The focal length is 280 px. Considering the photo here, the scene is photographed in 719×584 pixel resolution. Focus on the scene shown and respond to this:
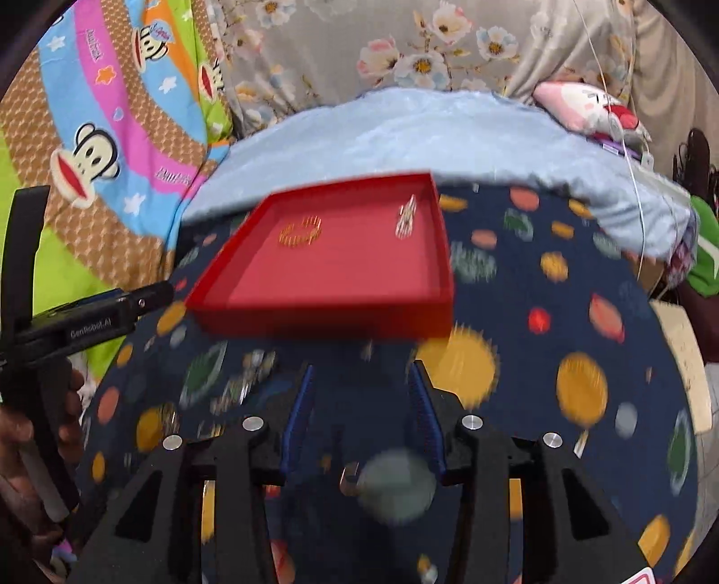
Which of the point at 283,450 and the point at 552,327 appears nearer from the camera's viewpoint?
the point at 283,450

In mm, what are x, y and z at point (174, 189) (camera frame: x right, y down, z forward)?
(-439, -265, 508)

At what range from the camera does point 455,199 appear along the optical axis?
361 mm

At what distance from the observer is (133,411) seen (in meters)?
0.21

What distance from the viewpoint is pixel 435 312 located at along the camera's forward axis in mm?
189

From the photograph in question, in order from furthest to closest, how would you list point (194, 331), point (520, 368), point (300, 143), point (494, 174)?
point (300, 143)
point (494, 174)
point (194, 331)
point (520, 368)

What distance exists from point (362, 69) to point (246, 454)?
122.8 centimetres

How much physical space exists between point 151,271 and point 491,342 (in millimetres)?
537

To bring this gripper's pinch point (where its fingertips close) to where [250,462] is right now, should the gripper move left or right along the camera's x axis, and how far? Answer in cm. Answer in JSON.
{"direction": "left", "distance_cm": 3.0}

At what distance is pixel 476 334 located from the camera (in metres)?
0.21

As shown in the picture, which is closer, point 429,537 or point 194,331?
point 429,537

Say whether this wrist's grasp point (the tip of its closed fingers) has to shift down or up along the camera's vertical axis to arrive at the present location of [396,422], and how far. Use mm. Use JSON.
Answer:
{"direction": "down", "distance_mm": 46}

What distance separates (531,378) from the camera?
17.5 centimetres

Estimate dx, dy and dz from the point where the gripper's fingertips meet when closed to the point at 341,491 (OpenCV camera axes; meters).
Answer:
(-0.014, 0.086, 0.021)

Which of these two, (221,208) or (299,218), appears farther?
(221,208)

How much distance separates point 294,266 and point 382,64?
1.02 metres

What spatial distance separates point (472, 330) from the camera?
215mm

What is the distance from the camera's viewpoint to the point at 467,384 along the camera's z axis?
0.19 meters

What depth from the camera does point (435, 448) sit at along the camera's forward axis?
0.07m

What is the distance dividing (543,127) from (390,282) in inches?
31.04

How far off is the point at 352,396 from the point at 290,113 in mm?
1251

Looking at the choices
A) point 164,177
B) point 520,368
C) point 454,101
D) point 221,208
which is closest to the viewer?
point 520,368

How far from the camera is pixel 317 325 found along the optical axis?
218mm

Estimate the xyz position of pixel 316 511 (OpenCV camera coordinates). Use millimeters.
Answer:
(-29, 136, 142)

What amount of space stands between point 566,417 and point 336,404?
17.3 centimetres

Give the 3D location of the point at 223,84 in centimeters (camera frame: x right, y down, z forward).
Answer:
(-53.9, -85.6, 73.7)

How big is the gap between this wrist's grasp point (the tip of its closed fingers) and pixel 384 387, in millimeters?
76
